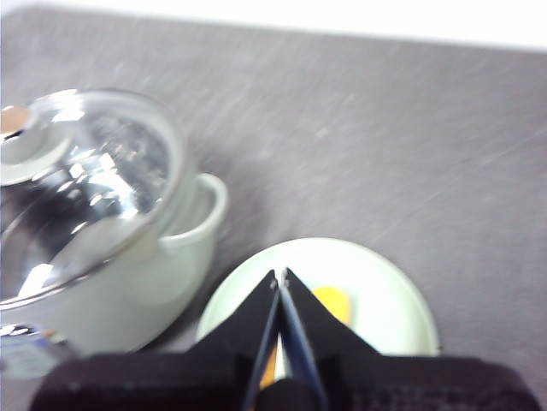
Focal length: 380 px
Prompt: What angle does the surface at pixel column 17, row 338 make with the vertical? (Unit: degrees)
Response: 13 degrees

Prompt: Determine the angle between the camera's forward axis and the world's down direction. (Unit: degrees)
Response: 40 degrees

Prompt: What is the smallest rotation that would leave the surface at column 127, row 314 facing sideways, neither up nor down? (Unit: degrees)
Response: 2 degrees

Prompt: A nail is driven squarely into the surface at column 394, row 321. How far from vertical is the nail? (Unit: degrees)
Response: 18 degrees

